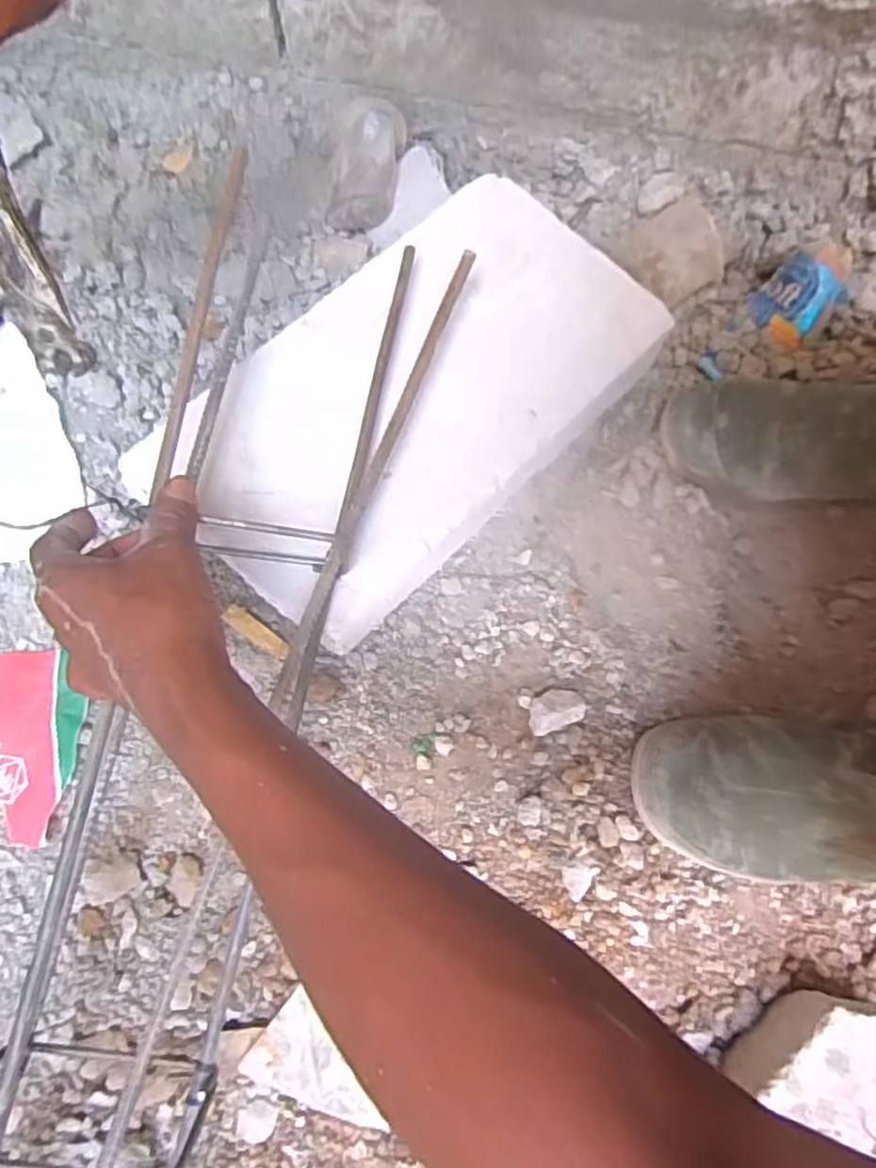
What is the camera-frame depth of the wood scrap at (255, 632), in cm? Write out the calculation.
Edge pixels: (225, 609), (285, 656)
Actual size parallel to the image plane ≈ 5.7 cm
Size in pixels = √((285 - 225)² + (656 - 609)²) = 76 px
Focal length ≈ 720 px
Distance = focal length × actual size / size in pixels = 720 × 5.7 / 76 = 54.0 cm
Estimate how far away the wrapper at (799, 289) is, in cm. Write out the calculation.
Edge pixels: (765, 332), (847, 250)
Actual size parallel to the image plane ≈ 10.0 cm
Size in pixels = √((847 - 765)² + (332 - 250)²) = 116 px
Distance = focal length × actual size / size in pixels = 720 × 10.0 / 116 = 62.1 cm
